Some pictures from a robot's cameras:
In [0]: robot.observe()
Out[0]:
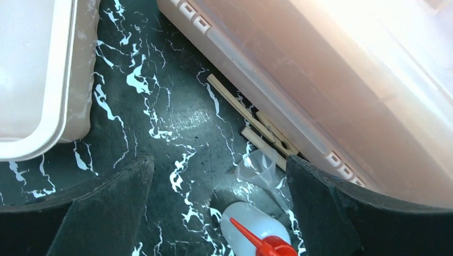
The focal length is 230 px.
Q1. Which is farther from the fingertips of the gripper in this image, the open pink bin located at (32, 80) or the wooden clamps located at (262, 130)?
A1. open pink bin

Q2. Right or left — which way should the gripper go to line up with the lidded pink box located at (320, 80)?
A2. right

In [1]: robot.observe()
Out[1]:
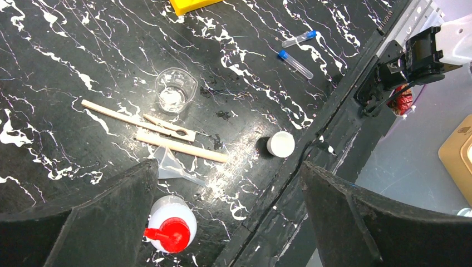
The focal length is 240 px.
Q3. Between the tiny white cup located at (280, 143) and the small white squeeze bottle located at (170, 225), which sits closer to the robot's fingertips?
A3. small white squeeze bottle

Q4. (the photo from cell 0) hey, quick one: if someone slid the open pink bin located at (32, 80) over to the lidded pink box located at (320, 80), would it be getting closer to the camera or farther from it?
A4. closer

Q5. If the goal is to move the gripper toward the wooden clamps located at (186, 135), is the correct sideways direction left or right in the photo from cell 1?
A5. left

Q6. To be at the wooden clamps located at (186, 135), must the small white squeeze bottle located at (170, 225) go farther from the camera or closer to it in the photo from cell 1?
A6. farther

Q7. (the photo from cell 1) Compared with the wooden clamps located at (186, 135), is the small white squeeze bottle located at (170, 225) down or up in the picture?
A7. down

